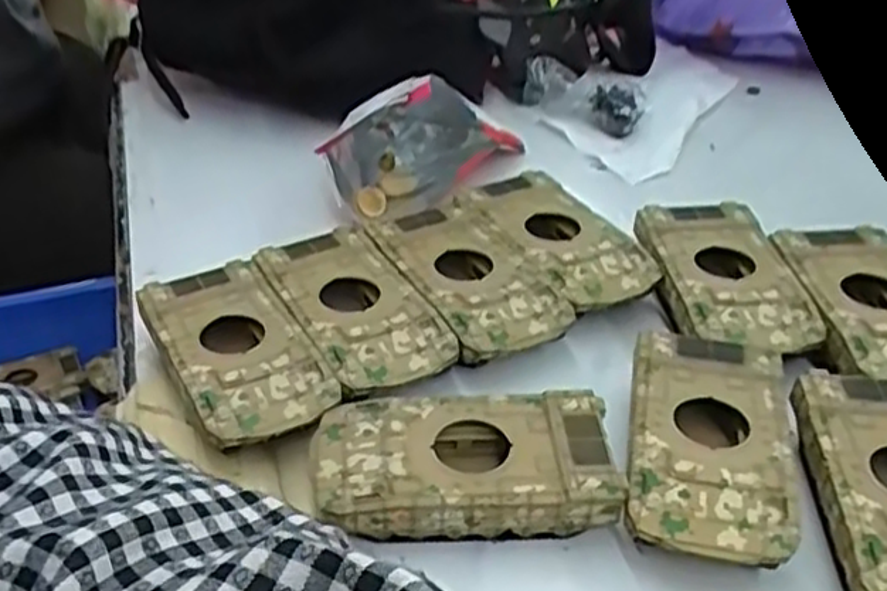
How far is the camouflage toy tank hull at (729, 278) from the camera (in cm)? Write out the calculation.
Endpoints: (638, 211), (824, 341)
Physical size ≈ 9.5 cm
Size in the image = √((824 - 638)² + (341 - 211)²) = 227 px
Focal length ≈ 870 px
Distance = focal length · physical size / size in the image = 870 · 9.5 / 227 = 36.4 cm
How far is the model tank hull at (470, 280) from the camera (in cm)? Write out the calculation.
Endpoints: (365, 225), (575, 319)
Physical size ≈ 9.7 cm
Size in the image = √((575 - 365)² + (319 - 225)²) = 230 px
Distance = focal length · physical size / size in the image = 870 · 9.7 / 230 = 36.7 cm
